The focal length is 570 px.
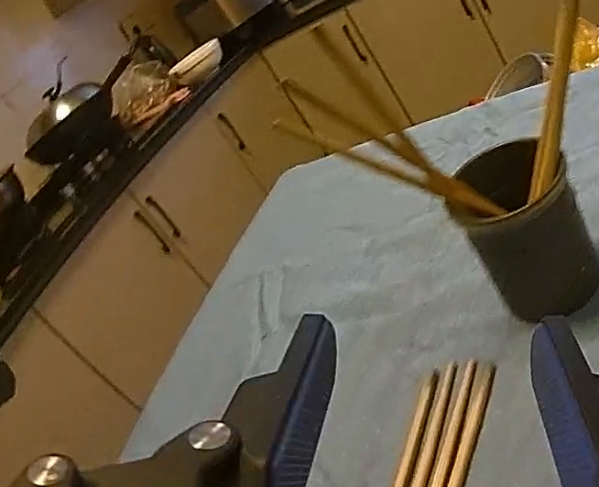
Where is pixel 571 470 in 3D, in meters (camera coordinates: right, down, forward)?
(0.042, 0.039, 0.079)

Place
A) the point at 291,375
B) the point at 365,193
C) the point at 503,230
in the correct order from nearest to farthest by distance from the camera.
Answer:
1. the point at 291,375
2. the point at 503,230
3. the point at 365,193

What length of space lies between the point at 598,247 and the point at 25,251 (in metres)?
1.266

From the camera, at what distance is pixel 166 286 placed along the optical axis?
1.357 m

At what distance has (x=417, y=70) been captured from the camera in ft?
5.350

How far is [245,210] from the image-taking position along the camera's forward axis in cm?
163.2

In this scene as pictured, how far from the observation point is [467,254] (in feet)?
1.478

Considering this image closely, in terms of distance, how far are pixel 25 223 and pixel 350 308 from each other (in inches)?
44.10

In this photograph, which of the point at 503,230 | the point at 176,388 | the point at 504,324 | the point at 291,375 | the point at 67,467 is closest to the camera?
the point at 67,467

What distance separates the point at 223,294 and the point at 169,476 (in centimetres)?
57.9

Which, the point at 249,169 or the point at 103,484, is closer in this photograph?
the point at 103,484

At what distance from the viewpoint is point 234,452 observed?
0.273 ft

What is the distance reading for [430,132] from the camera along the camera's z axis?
0.653 meters

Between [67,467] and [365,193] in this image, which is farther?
[365,193]

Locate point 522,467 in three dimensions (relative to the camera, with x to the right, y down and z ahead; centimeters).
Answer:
(11.8, 13.0, 28.3)

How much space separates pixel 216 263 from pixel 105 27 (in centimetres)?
110.8

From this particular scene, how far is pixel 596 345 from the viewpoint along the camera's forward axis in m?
0.309

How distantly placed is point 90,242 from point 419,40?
3.525ft

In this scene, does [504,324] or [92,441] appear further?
[92,441]

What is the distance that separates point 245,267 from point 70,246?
67.5 cm

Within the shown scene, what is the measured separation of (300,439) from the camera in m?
0.094

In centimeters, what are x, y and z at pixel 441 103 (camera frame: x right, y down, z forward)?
(43.9, -43.7, 168.3)

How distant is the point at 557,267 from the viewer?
32.0cm
